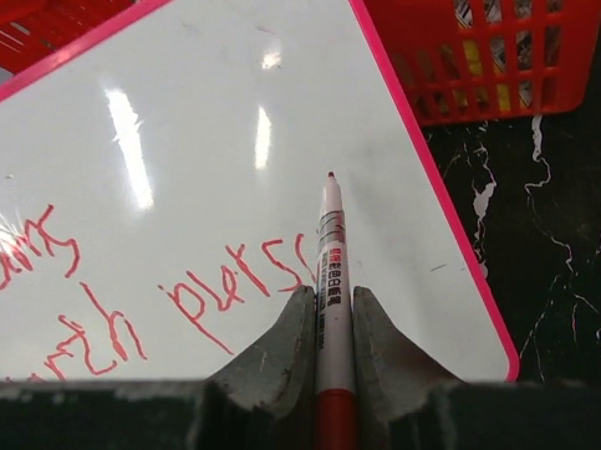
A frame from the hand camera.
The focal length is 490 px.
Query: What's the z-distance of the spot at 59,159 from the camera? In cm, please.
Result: Looks like 24.5 cm.
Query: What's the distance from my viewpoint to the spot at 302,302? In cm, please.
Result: It's roughly 12.8 cm from the lens.
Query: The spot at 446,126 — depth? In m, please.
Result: Its depth is about 0.382 m.
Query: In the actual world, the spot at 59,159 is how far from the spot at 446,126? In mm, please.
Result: Best guess: 273 mm.
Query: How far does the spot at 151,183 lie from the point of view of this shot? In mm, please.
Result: 248 mm from the camera.
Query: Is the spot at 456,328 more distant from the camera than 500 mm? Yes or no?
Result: no
